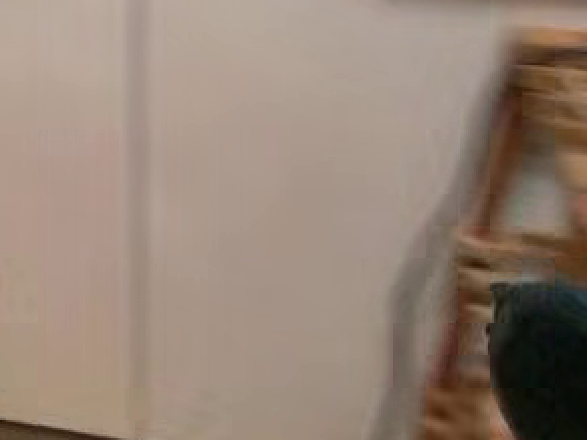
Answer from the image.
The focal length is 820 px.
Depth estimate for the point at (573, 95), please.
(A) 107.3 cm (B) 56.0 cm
B
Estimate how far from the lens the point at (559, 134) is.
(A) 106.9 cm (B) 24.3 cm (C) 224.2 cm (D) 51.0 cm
D
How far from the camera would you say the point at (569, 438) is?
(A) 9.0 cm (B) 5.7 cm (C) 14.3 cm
A
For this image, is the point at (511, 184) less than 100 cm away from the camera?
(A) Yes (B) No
A
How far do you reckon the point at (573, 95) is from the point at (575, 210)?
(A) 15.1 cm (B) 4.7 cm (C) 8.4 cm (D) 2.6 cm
A
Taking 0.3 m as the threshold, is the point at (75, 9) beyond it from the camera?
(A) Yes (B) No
A
